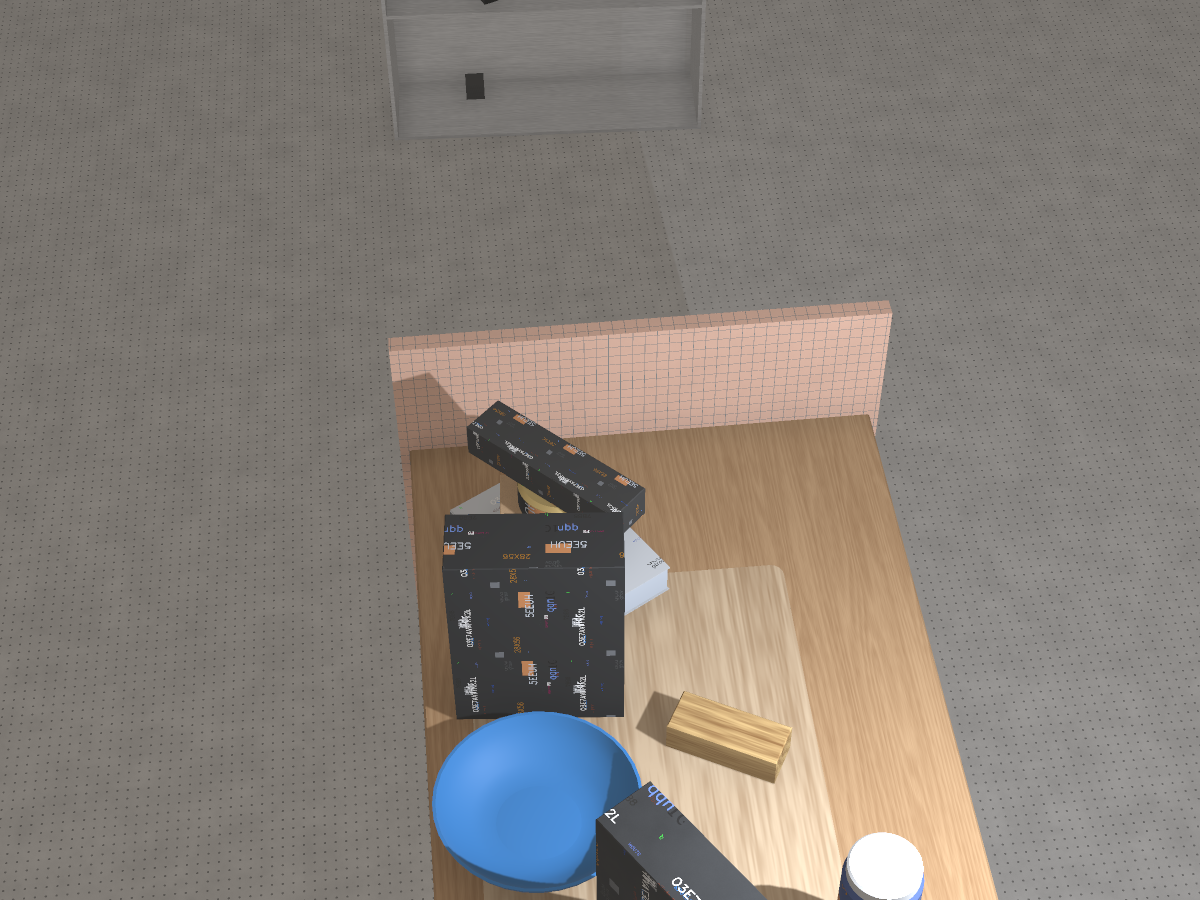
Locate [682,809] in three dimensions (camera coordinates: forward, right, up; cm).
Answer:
(188.6, 7.7, -33.4)

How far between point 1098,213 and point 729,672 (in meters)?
1.864

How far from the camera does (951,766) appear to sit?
1917mm

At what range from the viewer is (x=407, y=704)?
2871mm

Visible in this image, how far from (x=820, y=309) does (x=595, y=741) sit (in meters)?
0.530

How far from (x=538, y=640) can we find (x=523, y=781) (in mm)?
142

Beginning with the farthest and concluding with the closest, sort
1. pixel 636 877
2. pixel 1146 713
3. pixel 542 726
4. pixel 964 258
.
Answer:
pixel 964 258
pixel 1146 713
pixel 542 726
pixel 636 877

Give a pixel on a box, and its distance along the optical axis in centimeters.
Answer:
(536, 613), 183.5 centimeters

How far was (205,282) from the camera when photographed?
3.465 metres

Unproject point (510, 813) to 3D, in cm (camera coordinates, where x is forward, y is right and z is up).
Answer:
(188.0, -8.3, -33.7)

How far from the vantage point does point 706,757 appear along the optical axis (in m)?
1.919

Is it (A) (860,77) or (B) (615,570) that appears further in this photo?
(A) (860,77)

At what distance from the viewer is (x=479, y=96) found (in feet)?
12.426

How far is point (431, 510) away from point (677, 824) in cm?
60.8

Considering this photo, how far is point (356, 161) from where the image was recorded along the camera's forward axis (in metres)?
3.681

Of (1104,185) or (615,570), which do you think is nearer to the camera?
(615,570)

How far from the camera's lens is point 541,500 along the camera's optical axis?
78.04 inches

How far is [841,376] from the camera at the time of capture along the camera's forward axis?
85.78 inches
